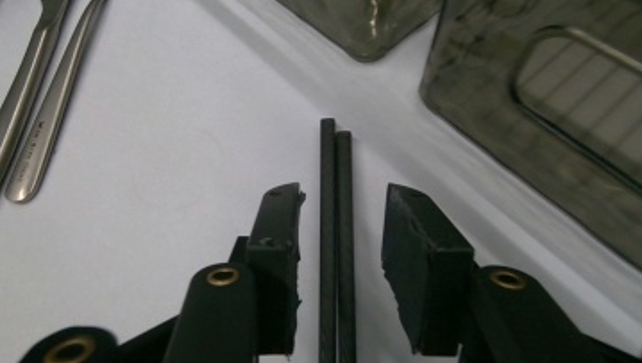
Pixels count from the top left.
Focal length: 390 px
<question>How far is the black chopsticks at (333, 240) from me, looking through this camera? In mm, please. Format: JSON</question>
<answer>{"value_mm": 140}</answer>
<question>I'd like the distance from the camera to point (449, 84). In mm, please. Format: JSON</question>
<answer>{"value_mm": 145}</answer>
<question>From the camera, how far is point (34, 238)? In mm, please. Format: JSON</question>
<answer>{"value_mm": 148}</answer>
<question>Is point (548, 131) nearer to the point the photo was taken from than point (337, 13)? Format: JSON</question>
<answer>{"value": true}</answer>
